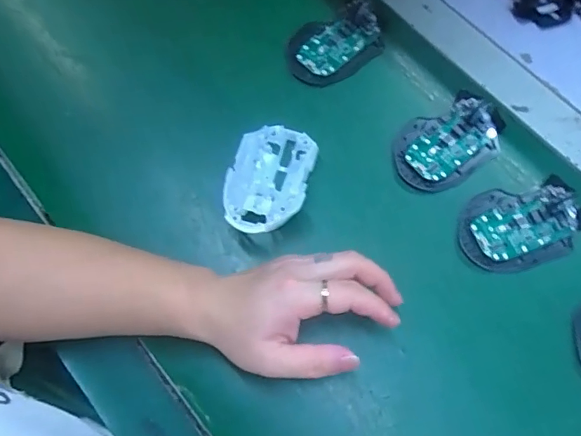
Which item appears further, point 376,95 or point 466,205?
point 376,95

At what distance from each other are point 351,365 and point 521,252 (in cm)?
19.0

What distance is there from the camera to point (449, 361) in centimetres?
38.8

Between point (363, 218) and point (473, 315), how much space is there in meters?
0.125

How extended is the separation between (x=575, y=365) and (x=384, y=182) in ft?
0.723

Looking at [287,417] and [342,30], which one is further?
[342,30]

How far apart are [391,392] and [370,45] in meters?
0.340

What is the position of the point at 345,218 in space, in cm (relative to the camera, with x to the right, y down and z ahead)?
(5.1, 0.1, 43.5)

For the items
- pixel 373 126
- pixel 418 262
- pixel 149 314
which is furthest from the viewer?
pixel 373 126

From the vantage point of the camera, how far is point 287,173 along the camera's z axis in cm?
45.1

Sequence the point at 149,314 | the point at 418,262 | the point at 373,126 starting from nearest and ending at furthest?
1. the point at 149,314
2. the point at 418,262
3. the point at 373,126

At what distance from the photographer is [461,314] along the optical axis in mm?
396

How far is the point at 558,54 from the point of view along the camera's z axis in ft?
1.605

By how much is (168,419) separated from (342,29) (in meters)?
0.398

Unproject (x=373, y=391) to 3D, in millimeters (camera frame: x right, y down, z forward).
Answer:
(67, 139, 384)

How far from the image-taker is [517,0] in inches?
19.87

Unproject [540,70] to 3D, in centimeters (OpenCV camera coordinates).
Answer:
(26.1, -15.3, 48.4)

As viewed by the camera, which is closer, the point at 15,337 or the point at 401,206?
the point at 15,337

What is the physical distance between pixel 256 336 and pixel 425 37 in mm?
357

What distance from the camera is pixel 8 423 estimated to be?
0.913ft

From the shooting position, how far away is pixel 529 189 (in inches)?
17.06

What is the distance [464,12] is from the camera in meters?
0.517

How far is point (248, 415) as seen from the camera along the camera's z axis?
1.271 feet
